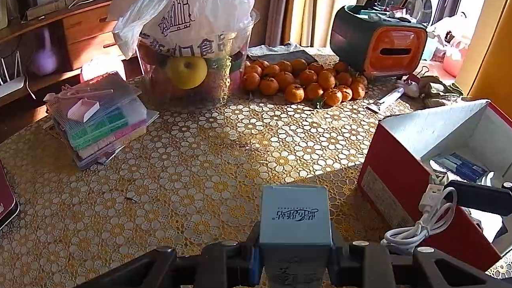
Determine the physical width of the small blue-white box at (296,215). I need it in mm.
28 mm
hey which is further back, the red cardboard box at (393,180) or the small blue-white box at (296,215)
the red cardboard box
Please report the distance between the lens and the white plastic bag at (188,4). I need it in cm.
35.2 cm
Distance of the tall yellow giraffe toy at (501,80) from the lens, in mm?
702 mm
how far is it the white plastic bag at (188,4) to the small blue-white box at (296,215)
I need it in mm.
359 mm
